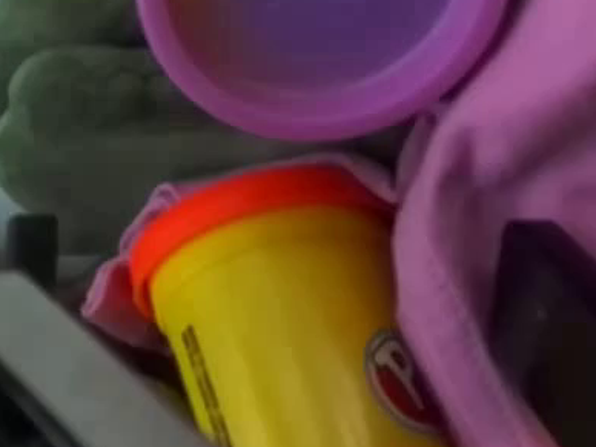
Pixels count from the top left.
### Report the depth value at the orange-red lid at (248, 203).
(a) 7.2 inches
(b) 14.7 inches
(a) 7.2 inches

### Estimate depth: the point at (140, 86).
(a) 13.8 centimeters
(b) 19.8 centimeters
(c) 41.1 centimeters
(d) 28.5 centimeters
(b) 19.8 centimeters

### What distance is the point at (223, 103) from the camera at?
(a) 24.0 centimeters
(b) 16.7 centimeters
(b) 16.7 centimeters

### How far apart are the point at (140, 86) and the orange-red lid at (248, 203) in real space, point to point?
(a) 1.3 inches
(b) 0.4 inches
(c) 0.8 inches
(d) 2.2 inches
(a) 1.3 inches

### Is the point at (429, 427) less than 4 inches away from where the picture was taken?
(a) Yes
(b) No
(b) No

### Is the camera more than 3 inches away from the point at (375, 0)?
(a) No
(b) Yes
(b) Yes

